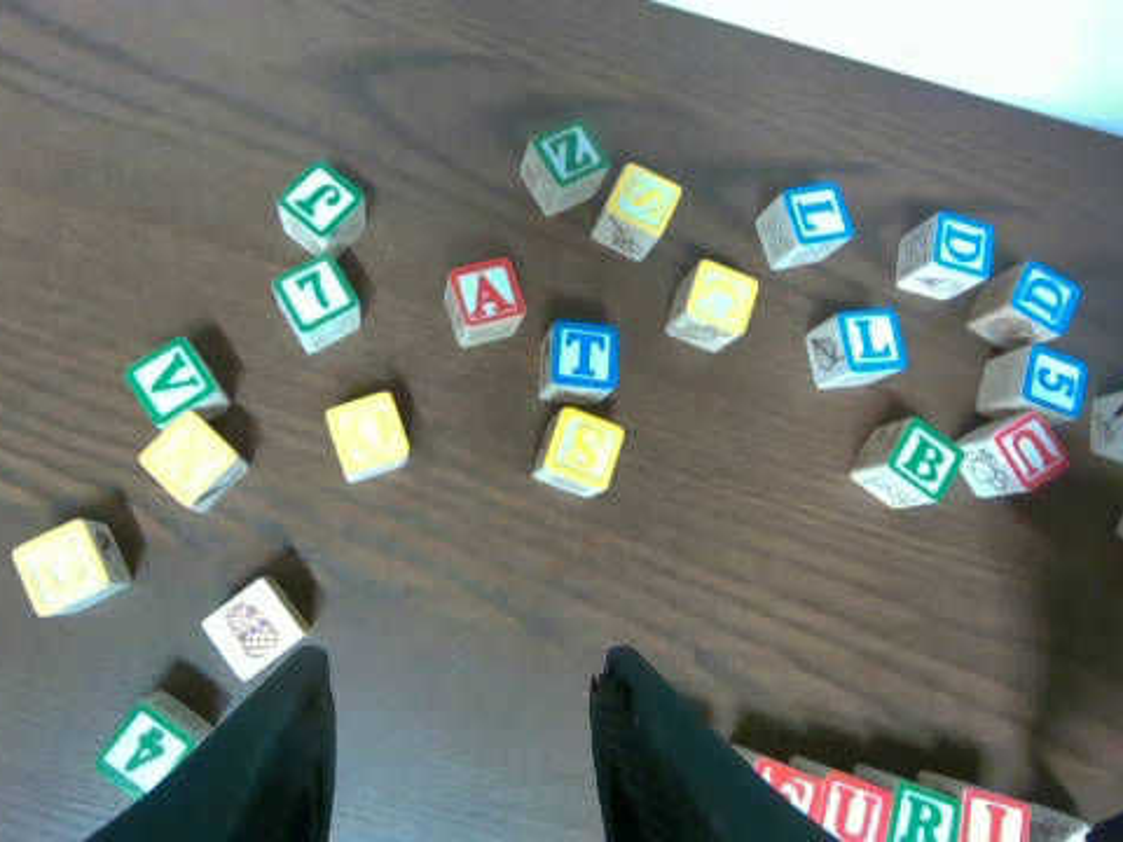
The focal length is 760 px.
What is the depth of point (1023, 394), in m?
0.36
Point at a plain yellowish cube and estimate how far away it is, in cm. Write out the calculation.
Location: (195, 464)
Opposite edges: (162, 431), (223, 492)
Apparent span = √((223 - 162)² + (492 - 431)²) = 86 px
Actual span ≈ 3.6 cm
Depth = focal length × actual span / apparent span = 760 × 3.6 / 86 = 31.8 cm
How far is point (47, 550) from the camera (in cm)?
30.4
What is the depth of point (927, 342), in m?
0.39
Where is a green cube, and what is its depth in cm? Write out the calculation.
Location: (174, 382)
Opposite edges: (146, 408), (206, 368)
Apparent span = √((206 - 146)² + (408 - 368)²) = 72 px
Actual span ≈ 3.0 cm
Depth = focal length × actual span / apparent span = 760 × 3.0 / 72 = 31.7 cm
